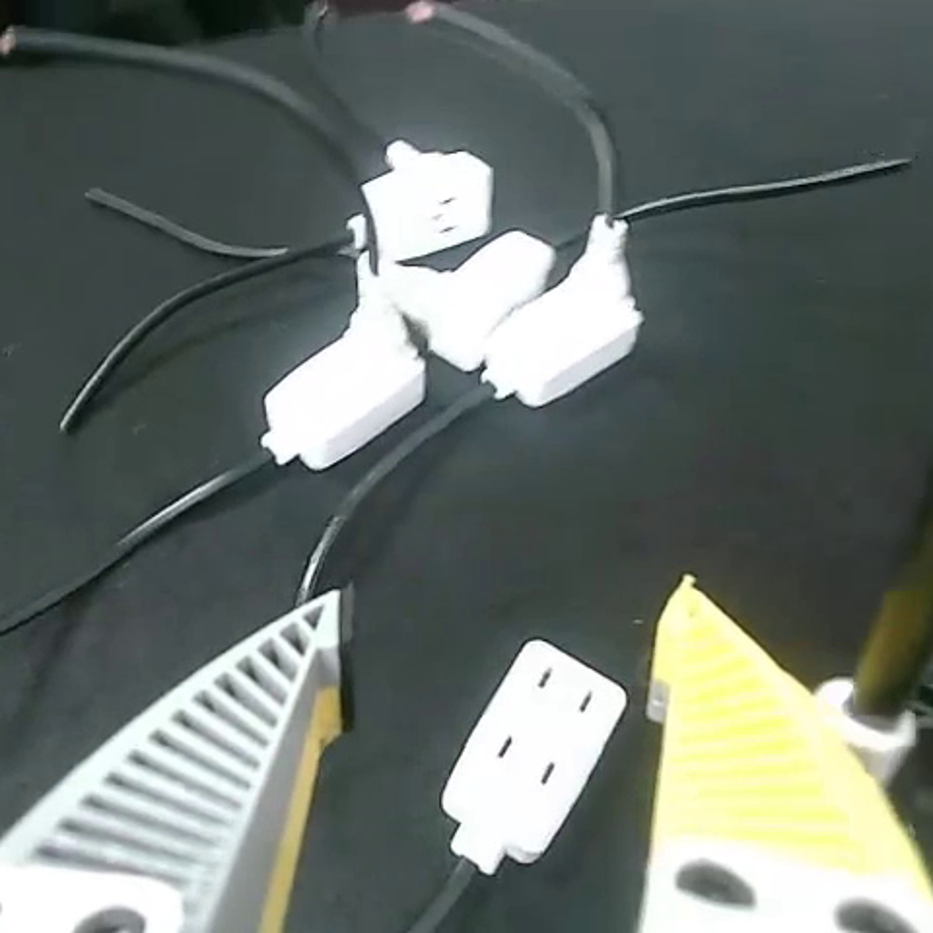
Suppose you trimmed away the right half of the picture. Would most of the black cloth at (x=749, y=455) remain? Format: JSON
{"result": "no"}
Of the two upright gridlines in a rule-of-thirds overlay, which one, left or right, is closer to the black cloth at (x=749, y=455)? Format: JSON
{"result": "right"}
